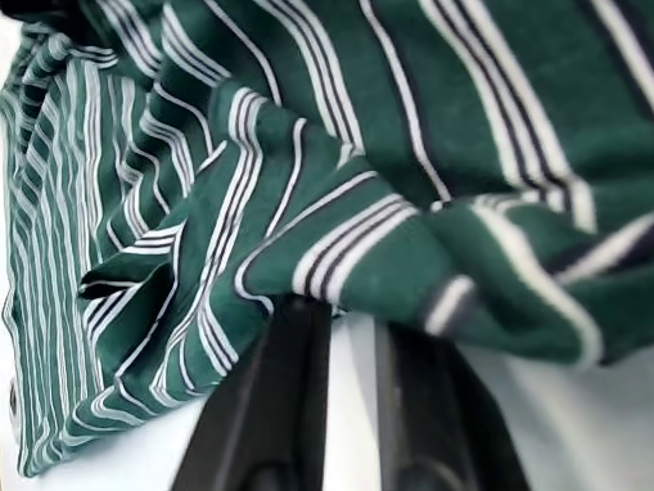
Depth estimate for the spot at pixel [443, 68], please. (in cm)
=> 8.8 cm
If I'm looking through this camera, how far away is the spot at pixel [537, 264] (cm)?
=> 7.3 cm
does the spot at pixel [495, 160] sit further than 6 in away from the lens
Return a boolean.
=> false
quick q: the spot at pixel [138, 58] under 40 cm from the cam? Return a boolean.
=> true
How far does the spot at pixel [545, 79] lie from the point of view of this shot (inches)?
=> 3.0 in
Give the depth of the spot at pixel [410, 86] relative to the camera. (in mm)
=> 93 mm
